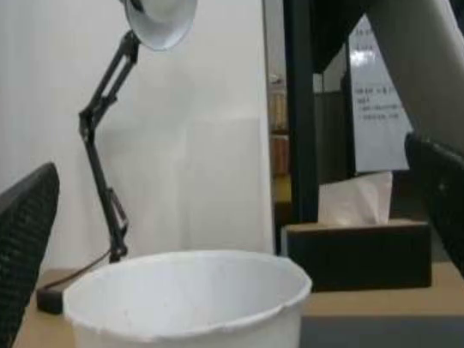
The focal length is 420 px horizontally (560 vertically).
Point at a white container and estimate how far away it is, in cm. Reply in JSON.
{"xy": [230, 334], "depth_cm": 29.5}
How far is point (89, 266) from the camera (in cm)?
91.4
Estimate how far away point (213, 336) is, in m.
0.289
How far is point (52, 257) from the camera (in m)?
1.006
